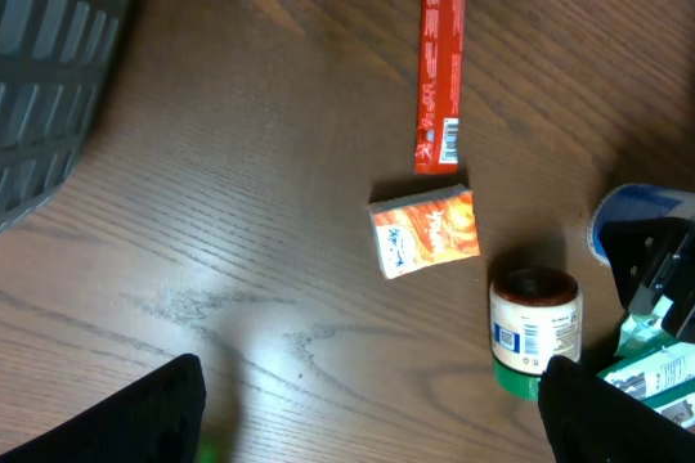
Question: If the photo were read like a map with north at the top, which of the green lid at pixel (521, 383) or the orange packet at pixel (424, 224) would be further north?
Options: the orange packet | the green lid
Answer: the orange packet

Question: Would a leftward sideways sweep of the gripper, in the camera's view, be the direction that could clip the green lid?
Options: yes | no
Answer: no

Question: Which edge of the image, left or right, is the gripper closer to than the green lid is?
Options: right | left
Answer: left

